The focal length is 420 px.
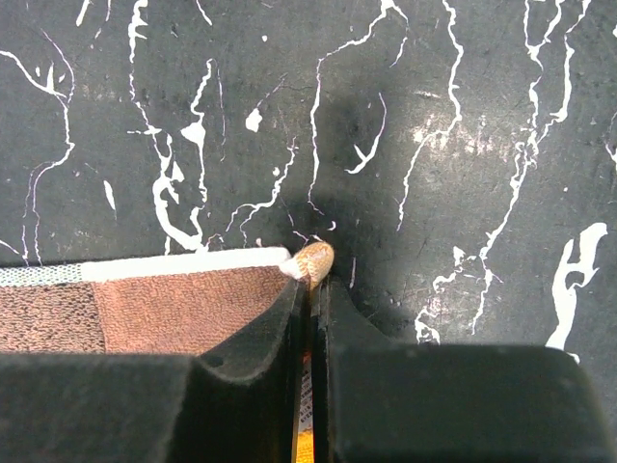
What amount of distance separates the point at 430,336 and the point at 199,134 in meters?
0.110

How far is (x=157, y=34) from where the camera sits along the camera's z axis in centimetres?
13.9

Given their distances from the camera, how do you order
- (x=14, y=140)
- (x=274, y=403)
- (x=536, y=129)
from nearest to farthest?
(x=274, y=403) → (x=536, y=129) → (x=14, y=140)

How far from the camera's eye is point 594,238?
13.6 centimetres

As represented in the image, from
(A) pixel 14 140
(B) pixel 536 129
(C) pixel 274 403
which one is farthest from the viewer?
(A) pixel 14 140

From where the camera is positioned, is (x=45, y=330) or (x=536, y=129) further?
(x=45, y=330)

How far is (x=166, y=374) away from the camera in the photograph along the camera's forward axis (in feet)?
0.110

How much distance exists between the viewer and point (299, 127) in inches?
5.53

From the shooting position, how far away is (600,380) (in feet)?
0.102

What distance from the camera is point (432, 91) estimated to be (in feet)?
0.434

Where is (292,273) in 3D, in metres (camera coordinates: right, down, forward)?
(-0.005, 0.015, 0.148)

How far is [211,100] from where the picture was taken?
14.2 centimetres

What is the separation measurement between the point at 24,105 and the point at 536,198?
0.178 metres

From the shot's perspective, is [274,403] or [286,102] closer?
[274,403]

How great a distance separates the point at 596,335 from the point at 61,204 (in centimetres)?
20.1

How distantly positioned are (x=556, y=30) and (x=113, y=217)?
0.529 feet

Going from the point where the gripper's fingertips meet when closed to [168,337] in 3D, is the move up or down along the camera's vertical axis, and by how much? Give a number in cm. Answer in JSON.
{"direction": "down", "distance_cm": 2.2}

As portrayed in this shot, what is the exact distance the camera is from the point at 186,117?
14.4 cm

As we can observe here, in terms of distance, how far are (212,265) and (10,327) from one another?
88mm

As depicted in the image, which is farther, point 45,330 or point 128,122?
point 45,330

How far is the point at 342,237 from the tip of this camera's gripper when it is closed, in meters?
0.020

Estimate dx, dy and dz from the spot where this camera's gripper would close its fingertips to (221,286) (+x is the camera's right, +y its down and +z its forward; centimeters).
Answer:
(-3.3, 0.2, 0.7)

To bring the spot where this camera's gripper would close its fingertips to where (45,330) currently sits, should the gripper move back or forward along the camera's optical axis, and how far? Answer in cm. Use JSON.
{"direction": "forward", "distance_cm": 2.0}

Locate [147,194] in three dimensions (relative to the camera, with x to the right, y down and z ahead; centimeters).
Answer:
(-5.7, -1.3, 15.2)

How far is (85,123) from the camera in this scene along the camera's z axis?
149 millimetres

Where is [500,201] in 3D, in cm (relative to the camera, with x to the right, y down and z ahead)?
(6.5, -1.0, 13.8)

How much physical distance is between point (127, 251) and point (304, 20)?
0.102m
